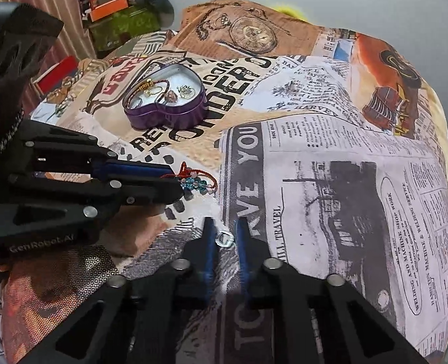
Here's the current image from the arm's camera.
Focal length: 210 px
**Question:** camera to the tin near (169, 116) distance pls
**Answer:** around 21.3 centimeters

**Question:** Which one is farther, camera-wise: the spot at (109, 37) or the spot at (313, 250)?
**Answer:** the spot at (109, 37)

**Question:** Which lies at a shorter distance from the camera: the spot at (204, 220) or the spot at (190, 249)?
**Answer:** the spot at (190, 249)

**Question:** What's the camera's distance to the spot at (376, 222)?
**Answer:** around 13.0 centimeters

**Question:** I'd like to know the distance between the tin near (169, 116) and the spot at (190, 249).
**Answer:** around 16.4 centimeters

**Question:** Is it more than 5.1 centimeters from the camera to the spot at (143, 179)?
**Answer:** yes

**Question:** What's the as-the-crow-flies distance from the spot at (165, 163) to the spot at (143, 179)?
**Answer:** around 3.2 centimeters

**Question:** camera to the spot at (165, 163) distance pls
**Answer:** around 14.9 centimeters

